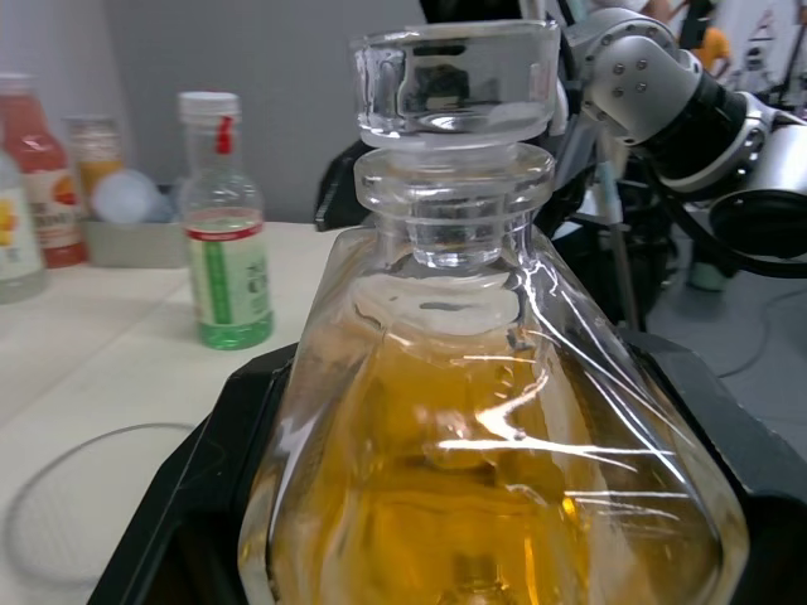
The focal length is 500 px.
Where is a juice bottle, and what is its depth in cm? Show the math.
Position in the image: (227, 253)
Endpoints: (208, 92), (235, 349)
Apparent size = sqrt((235 - 208)**2 + (349 - 92)**2) = 258 px
True size ~ 19.6 cm
Depth = focal length * true size / apparent size = 500 * 19.6 / 258 = 38.0 cm
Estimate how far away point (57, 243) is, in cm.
52.7
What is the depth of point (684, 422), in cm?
6.4
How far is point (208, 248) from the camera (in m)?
0.377
